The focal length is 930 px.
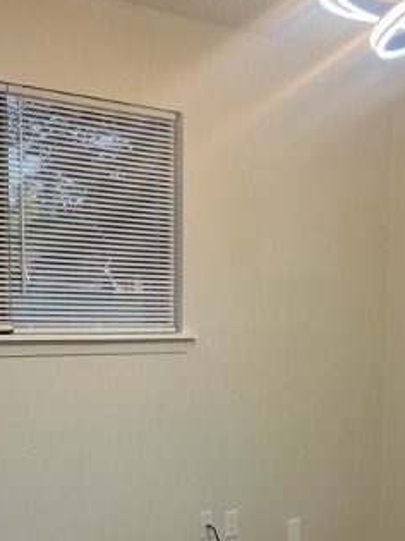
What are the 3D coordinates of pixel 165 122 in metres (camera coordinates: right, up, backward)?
(-0.14, 0.57, -3.84)

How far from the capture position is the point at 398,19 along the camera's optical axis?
2.63 m

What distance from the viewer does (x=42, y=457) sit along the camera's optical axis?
11.3 feet

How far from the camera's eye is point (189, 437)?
3.85 m

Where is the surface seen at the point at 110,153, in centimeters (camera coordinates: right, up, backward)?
(-35, 43, -368)

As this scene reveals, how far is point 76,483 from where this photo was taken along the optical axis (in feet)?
11.5

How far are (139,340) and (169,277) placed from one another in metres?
0.31

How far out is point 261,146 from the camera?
4116 mm

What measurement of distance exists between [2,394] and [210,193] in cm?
122

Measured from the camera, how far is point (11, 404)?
3.36 metres

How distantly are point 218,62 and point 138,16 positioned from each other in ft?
1.35

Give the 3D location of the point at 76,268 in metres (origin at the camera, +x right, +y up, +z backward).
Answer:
(-0.48, 0.00, -3.57)

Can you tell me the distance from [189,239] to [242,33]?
35.2 inches

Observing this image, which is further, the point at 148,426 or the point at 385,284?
the point at 385,284

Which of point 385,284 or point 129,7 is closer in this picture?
point 129,7

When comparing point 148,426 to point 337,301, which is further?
point 337,301

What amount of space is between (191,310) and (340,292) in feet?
2.91

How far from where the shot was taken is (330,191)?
14.3 feet

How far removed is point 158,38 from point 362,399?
191cm

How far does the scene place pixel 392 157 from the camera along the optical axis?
463 centimetres

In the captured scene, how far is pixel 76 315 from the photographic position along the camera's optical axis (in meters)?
3.56
